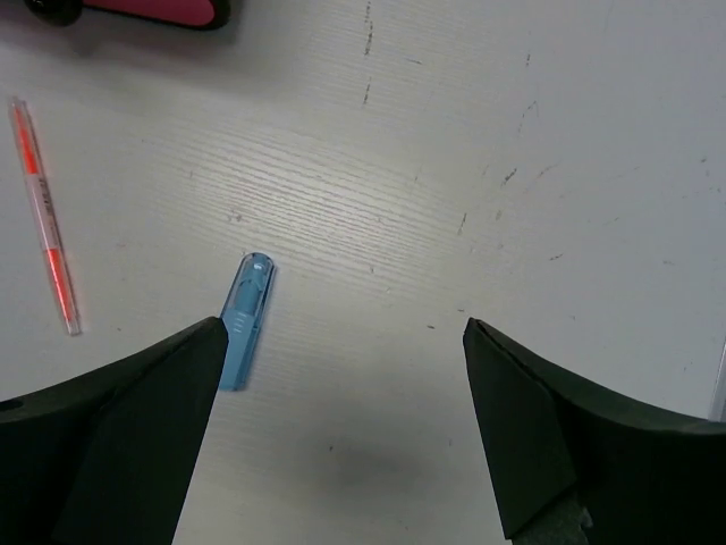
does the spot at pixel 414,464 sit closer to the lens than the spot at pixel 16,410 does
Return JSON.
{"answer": false}
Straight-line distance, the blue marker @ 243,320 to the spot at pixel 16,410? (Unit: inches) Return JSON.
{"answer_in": 7.8}
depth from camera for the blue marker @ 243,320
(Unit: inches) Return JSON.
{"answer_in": 10.6}
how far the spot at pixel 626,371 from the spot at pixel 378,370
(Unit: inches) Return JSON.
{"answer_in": 6.4}
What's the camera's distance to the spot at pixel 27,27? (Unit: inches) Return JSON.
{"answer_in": 11.1}
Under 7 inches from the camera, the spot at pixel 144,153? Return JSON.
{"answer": false}
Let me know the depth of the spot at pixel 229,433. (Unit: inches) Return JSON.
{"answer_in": 10.9}
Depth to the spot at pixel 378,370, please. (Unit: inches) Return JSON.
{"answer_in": 11.1}
